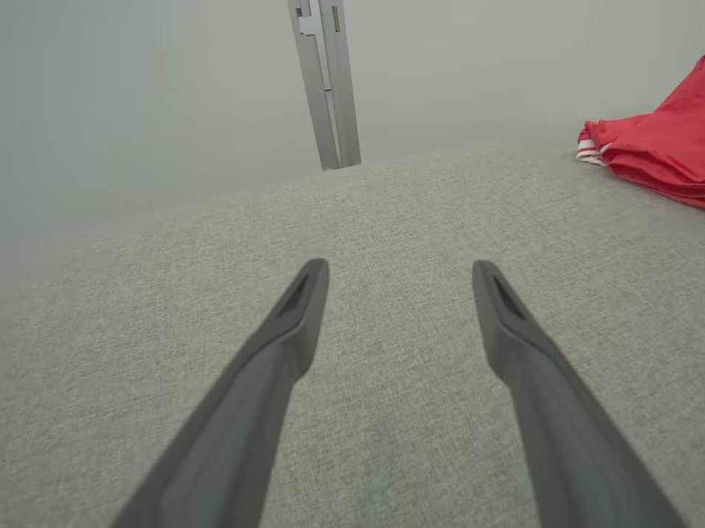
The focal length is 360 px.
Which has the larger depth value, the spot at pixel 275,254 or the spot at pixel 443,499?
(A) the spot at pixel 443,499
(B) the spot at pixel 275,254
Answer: (B) the spot at pixel 275,254
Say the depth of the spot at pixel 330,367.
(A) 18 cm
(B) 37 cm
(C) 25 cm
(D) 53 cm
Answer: (A) 18 cm
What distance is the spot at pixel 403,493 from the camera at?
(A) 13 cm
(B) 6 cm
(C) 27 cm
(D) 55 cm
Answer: (A) 13 cm
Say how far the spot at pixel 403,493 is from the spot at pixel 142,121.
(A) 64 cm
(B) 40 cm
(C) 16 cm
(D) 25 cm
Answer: (A) 64 cm
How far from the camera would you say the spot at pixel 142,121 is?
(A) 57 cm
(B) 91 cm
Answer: (A) 57 cm
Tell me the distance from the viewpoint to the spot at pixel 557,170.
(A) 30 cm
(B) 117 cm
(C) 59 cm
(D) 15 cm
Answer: (A) 30 cm
